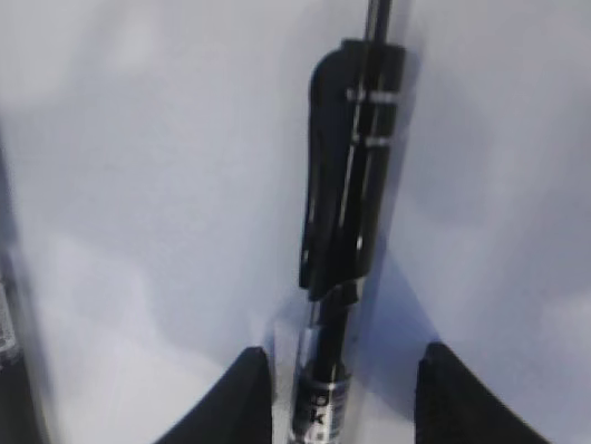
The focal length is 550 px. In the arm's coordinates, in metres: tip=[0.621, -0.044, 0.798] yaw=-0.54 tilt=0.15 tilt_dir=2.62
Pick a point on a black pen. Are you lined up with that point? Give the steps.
Black pen: at (356, 84)
Where the gripper would land: (341, 361)
Offset right in the picture ≈ 0.003 m
Offset up in the picture ≈ 0.060 m
Picture right, in the arm's axes = (cos(yaw), sin(yaw)) = (cos(-0.54), sin(-0.54)) = (0.858, -0.514)
Picture up, in the arm's axes = (-sin(yaw), cos(yaw)) = (0.514, 0.858)
Move = offset right × picture right + offset up × picture up = 0.003 × (0.858, -0.514) + 0.060 × (0.514, 0.858) = (0.033, 0.050) m
Goal = tip + move = (0.621, -0.044) + (0.033, 0.050) = (0.654, 0.006) m
Length of the move = √(0.033² + 0.050²) = 0.060 m
Lined up (within 0.02 m)? 0.060 ≥ 0.02, so no
